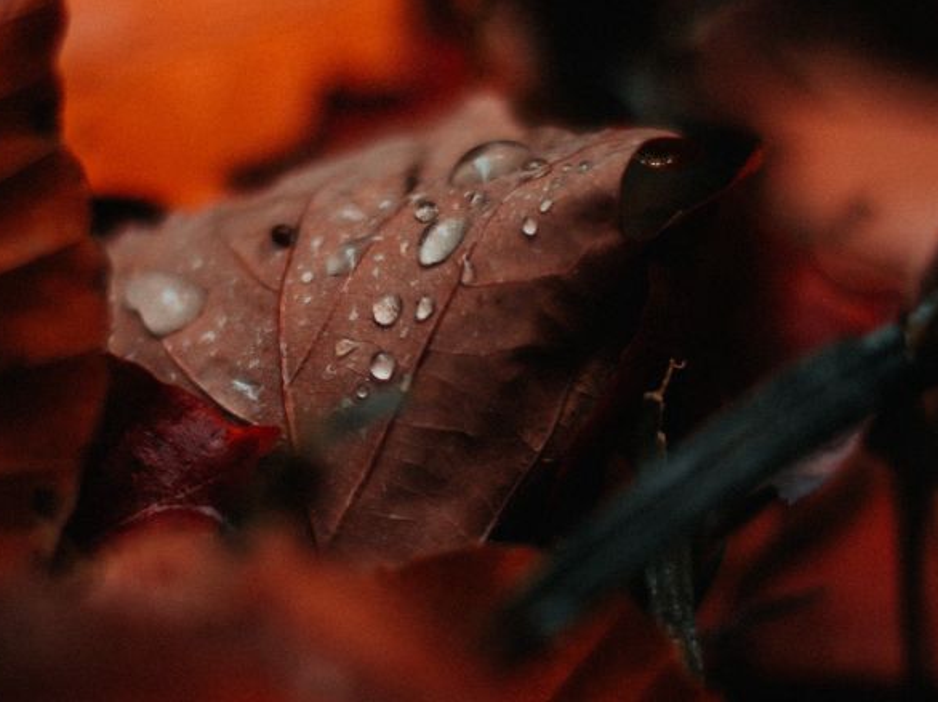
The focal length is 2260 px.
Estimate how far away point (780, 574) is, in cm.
20.1
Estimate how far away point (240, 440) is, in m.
0.175
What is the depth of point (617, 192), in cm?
17.3
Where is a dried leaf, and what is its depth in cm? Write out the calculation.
Location: (400, 315)
Edges: (117, 354), (641, 277)
Size in the image = √((641 - 117)² + (354 - 277)²) = 530 px
Actual size ≈ 4.2 cm
Distance from the camera = focal length × actual size / size in the image = 2260 × 4.2 / 530 = 17.9 cm
